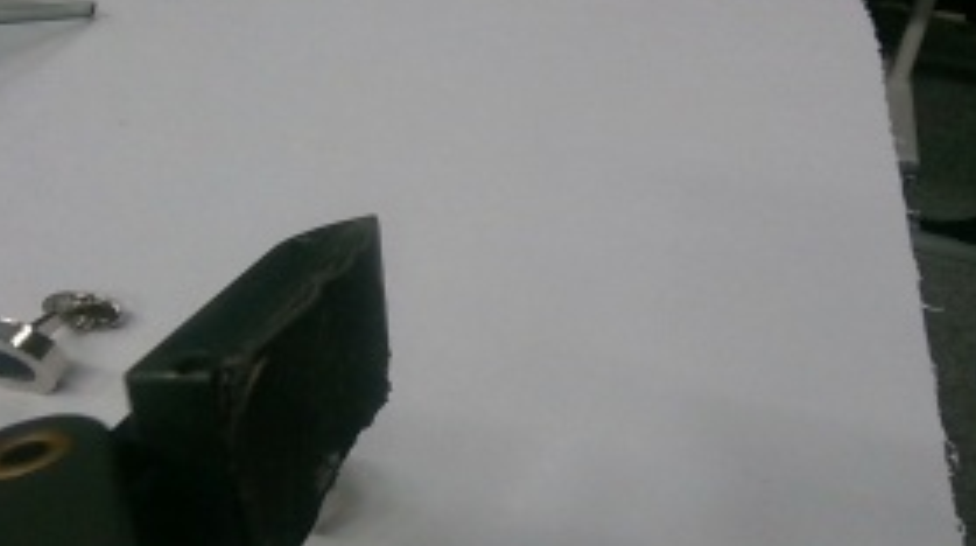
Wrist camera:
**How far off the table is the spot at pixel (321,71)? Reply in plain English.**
It's 0.0 cm up.

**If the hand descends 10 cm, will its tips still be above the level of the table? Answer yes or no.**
No

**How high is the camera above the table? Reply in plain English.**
It's 12.9 cm up.

